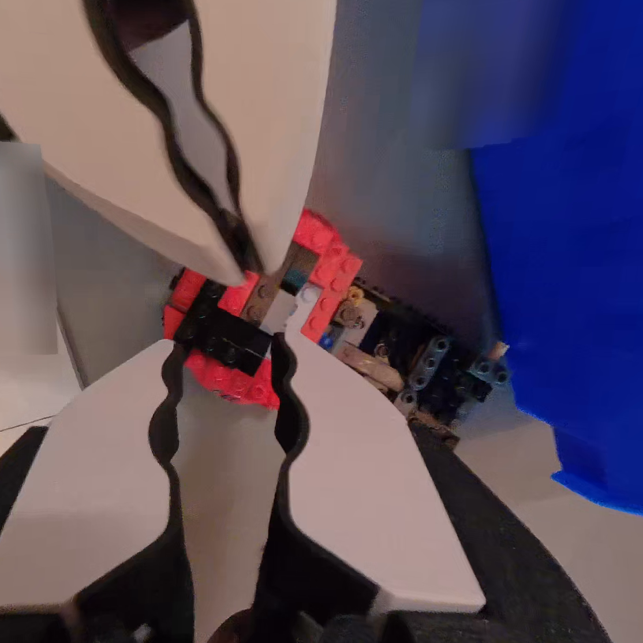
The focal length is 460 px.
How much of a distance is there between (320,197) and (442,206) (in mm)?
49

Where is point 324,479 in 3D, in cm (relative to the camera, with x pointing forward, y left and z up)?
(8.0, 0.0, -2.8)

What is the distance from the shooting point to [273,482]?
191 millimetres

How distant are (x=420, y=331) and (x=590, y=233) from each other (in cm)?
7.1

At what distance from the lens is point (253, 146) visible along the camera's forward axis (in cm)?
9.1

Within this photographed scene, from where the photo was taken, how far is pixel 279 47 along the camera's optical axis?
0.08 m

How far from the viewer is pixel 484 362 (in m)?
0.19

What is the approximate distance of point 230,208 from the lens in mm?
182

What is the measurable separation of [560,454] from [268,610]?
0.13m

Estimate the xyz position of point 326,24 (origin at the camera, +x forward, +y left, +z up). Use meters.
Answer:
(0.084, 0.001, 0.048)

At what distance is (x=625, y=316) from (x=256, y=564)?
0.16 meters

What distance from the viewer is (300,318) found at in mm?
175

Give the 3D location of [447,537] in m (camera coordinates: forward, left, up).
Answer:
(0.073, -0.019, -0.033)

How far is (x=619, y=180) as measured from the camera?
0.423ft

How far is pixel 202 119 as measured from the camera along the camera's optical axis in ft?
0.59

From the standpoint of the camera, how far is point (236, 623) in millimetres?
188
